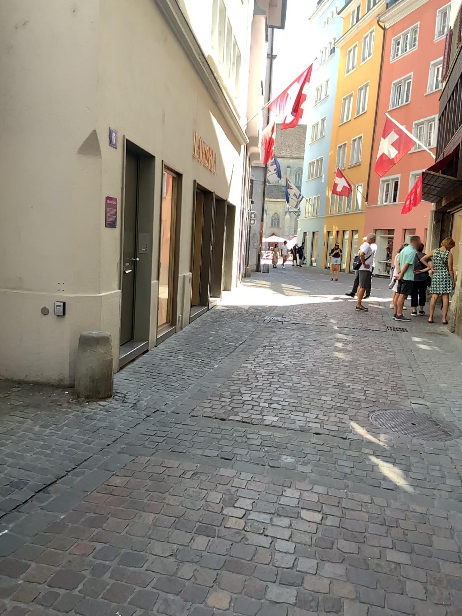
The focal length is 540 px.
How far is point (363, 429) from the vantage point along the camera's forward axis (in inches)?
166

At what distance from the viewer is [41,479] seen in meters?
3.01

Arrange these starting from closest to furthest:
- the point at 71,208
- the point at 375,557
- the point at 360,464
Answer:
the point at 375,557 < the point at 360,464 < the point at 71,208

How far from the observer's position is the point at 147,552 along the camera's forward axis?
237 centimetres

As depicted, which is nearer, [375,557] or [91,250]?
[375,557]

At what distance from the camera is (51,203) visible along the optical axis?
464cm

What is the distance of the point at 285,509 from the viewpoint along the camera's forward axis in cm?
284

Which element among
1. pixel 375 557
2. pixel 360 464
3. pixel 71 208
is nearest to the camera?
pixel 375 557

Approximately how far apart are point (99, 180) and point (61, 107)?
667mm

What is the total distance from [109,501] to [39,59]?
368 centimetres

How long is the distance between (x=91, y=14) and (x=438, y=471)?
444 centimetres

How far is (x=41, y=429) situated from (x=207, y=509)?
1.55 meters

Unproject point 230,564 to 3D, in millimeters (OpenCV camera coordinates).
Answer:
(-4, 1107, 2324)

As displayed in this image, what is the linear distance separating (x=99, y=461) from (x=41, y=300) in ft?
6.38

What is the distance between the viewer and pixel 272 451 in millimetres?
3638

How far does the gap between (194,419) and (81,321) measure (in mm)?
1385

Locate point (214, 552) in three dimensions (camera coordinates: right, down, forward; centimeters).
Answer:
(-7, 109, 241)

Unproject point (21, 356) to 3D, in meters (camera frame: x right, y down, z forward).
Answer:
(-1.86, 0.43, 4.76)

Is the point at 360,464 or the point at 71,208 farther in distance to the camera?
the point at 71,208

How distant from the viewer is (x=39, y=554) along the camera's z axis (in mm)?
2316

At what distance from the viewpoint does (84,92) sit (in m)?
4.48

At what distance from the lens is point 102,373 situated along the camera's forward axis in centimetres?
451

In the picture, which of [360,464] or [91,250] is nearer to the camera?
[360,464]
